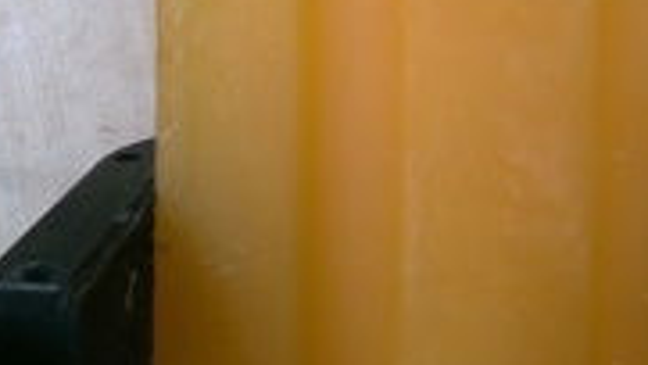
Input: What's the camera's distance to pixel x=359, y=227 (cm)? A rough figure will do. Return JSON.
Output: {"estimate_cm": 8}
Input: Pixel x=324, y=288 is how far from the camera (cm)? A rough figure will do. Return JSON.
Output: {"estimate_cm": 8}
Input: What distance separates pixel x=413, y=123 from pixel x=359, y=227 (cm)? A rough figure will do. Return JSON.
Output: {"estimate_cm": 1}
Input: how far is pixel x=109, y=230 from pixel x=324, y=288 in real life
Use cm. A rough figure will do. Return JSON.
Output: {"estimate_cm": 2}
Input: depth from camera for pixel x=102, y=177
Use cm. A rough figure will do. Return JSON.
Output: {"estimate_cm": 9}
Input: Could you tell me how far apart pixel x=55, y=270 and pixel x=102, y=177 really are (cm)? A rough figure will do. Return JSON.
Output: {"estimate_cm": 2}
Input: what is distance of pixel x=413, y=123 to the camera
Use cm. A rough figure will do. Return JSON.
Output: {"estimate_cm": 7}
